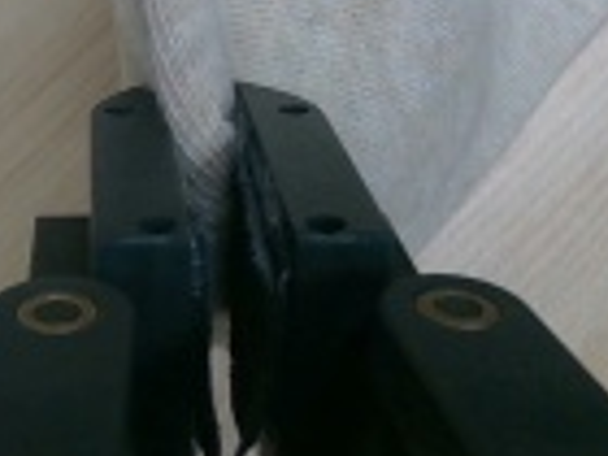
Estimate the camera's range to point [71, 310]. (Unit: centimeters)
About 7 centimetres.
How far is point [84, 128] from where the picture was taken (centimeters)?
About 13 centimetres.
Point [358, 432] — depth (centimeters)?
About 9 centimetres.
